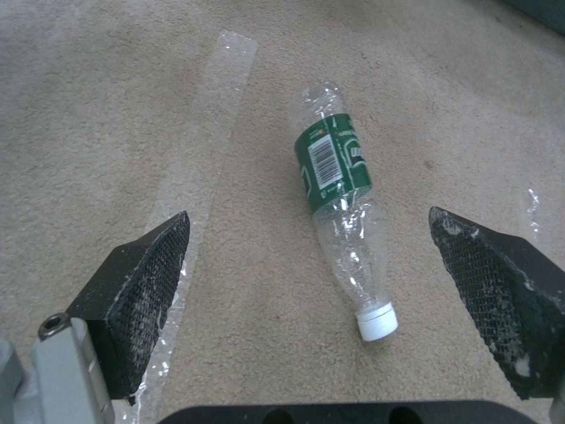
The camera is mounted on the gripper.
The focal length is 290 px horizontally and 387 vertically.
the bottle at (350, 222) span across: 5.5cm
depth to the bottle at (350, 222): 24.5cm
